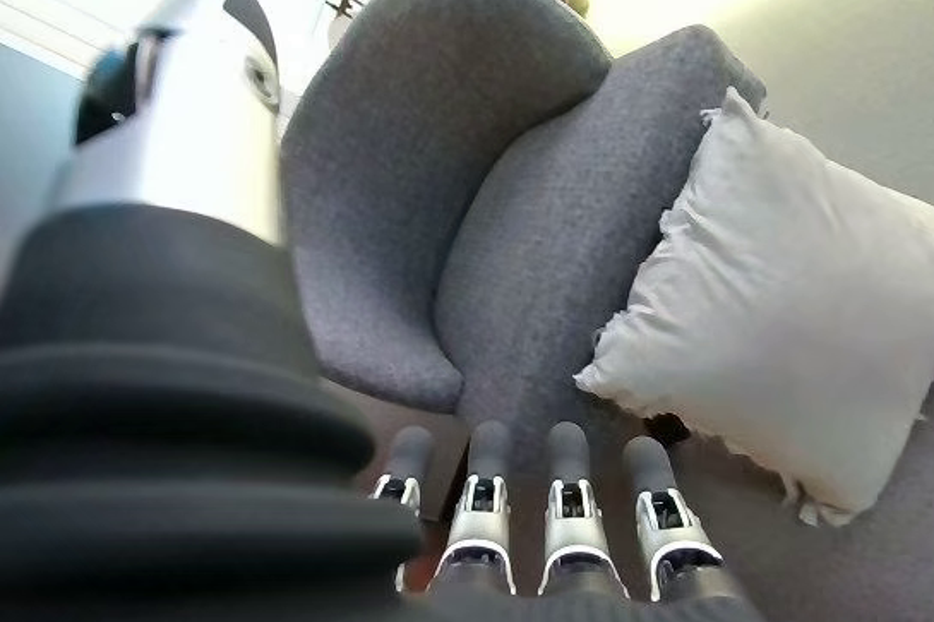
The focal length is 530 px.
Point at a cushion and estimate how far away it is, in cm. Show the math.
Position in the image: (801, 302)
Edge pixels: (727, 442), (863, 179)
Size in pixels = √((863 − 727)² + (442 − 179)²) = 296 px
True size ≈ 31.9 cm
Distance from the camera = focal length × true size / size in pixels = 530 × 31.9 / 296 = 57.1 cm
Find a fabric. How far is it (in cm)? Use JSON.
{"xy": [408, 167], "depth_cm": 110.1}
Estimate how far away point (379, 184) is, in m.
1.095
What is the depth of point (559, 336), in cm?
65.4
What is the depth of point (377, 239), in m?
1.107
